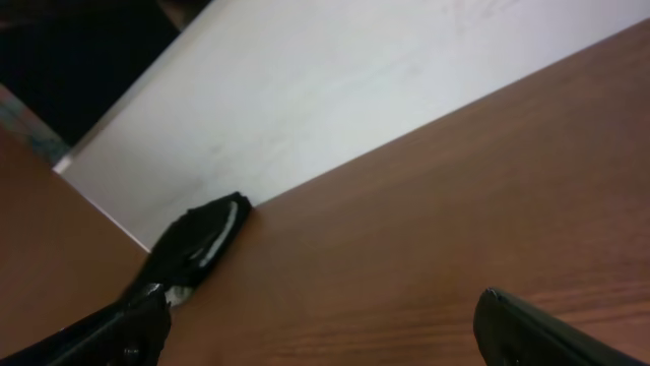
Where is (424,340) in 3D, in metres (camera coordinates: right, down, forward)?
(0.086, 0.133, 0.276)

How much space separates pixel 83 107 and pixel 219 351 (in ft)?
2.432

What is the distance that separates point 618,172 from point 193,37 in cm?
65.5

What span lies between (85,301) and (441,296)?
0.966m

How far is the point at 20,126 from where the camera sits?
0.909 meters

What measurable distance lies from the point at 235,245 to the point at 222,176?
0.185 metres

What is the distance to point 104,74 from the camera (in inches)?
29.59

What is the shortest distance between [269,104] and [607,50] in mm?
532

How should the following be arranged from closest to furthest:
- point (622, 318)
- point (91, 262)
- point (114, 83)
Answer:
1. point (622, 318)
2. point (114, 83)
3. point (91, 262)

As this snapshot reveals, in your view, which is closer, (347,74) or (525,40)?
(525,40)

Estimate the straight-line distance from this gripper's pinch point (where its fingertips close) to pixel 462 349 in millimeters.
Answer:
211

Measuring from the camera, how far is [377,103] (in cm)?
59.7

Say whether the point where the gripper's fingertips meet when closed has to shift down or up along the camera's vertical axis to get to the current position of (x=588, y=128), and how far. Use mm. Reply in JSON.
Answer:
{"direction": "up", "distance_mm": 91}

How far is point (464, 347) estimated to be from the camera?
0.251 m

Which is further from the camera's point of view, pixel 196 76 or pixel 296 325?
pixel 196 76

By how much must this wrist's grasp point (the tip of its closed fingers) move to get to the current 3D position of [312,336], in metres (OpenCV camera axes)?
(-0.010, 0.133, 0.263)

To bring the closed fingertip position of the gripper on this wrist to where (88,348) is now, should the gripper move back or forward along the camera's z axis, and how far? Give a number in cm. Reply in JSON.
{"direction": "back", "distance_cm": 3.1}

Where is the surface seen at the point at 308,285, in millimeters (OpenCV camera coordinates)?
(-18, 136, 434)

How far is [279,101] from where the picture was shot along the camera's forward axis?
0.643 m

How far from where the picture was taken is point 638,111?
0.325 metres

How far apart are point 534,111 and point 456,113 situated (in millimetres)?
140

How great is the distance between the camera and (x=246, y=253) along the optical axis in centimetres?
63.5

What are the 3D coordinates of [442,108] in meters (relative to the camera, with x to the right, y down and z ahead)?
(0.209, -0.128, 0.572)

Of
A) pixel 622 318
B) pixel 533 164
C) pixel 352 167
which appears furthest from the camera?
pixel 352 167

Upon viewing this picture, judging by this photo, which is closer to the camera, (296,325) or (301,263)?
(296,325)

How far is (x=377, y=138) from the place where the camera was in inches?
25.07

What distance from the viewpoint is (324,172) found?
0.712 m
